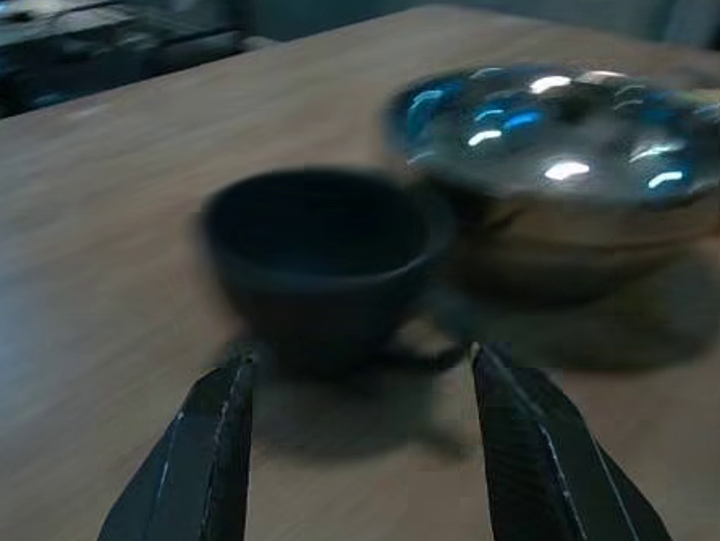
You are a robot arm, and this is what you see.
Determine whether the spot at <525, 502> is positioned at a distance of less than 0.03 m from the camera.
no
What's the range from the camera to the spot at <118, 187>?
about 0.409 m
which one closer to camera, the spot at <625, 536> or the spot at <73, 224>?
the spot at <625, 536>
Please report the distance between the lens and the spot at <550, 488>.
about 0.075 m
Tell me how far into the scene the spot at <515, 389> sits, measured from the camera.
about 0.092 m
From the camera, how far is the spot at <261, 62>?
about 0.673 m
